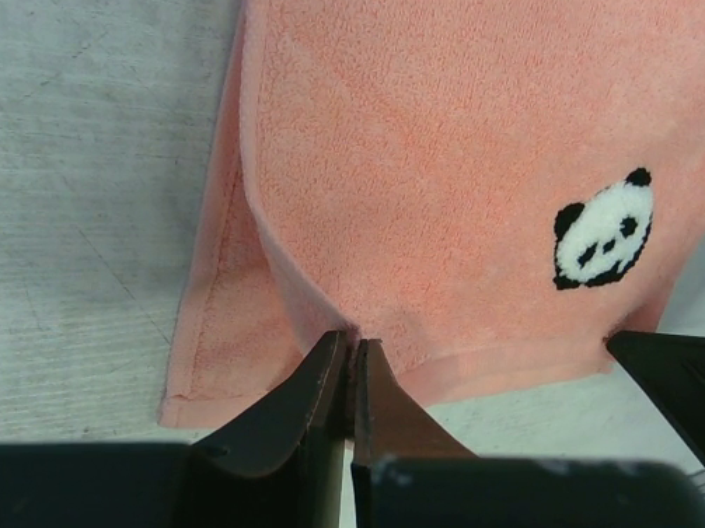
Compute the depth of point 414,362 in camera coordinates. Report lengths in inches.

8.8 in

Would you say point 35,320 sits under 11 in away from the camera? Write 1 for yes and 0 for no.

1

what depth is point 632,135 at
Report lengths in inches.

8.4 in

Tell me the depth offset from point 296,14 to point 694,310. Report lengths in inches.

7.7 in

Let me know the depth of point 686,504. Report lengths in inches.

1.2 in

